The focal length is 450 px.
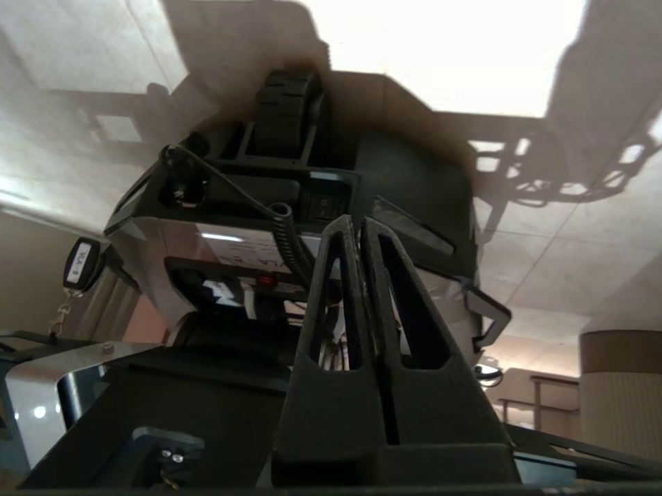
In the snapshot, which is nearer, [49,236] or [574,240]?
[574,240]

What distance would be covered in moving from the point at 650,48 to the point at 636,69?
27mm

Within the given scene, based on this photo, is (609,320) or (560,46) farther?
(609,320)

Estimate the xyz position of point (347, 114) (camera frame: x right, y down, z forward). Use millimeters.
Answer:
(23, -184, 613)

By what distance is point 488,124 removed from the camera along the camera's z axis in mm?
583

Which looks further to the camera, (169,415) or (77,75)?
(77,75)

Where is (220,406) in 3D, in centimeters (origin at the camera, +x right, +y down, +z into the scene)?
(-9.1, 13.1, 36.3)

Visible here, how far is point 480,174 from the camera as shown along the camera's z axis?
2.212ft

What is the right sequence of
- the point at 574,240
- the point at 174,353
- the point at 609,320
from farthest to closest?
the point at 609,320 → the point at 574,240 → the point at 174,353

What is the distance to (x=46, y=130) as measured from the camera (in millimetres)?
786

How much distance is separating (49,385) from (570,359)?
1368 mm

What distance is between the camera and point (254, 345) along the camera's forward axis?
45.5cm

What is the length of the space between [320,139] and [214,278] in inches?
10.99

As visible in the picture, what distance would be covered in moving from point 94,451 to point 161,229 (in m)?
0.219

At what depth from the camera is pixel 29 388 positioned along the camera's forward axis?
389mm

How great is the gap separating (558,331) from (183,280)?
96.5 cm

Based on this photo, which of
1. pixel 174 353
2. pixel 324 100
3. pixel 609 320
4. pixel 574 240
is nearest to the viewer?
pixel 174 353

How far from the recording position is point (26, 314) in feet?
3.420

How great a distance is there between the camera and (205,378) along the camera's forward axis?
38.5 cm

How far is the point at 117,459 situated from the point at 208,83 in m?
0.482

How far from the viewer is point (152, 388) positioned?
37.4 cm

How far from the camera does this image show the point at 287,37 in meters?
0.523

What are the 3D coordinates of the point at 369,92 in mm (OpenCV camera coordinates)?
(50, -201, 575)
